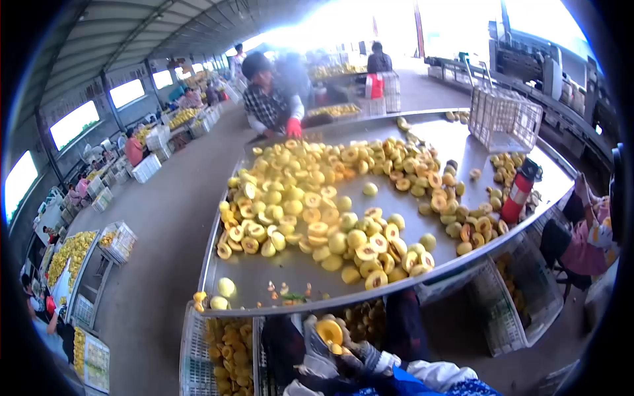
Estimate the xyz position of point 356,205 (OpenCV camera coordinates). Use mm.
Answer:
(158, 42, 788)

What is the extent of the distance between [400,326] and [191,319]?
0.804 m

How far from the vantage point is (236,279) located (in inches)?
24.91

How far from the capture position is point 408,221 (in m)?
0.683

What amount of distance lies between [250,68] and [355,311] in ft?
4.658

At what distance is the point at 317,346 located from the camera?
1.059 ft

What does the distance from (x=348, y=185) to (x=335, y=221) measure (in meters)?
0.235

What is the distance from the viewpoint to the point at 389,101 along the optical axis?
7.644 ft

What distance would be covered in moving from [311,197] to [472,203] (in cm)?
95.2

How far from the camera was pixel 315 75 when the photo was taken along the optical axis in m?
2.996

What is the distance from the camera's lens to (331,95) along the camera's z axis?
3.117 m

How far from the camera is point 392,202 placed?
2.514ft

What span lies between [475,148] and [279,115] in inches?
59.63

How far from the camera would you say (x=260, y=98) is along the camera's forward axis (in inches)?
53.39

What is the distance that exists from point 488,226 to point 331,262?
1.778 ft

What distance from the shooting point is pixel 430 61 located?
415.6cm

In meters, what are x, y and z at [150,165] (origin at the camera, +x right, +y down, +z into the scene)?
(-2.800, -0.491, 2.556)

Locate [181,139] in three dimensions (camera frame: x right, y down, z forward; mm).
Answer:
(-2618, -1078, 3211)
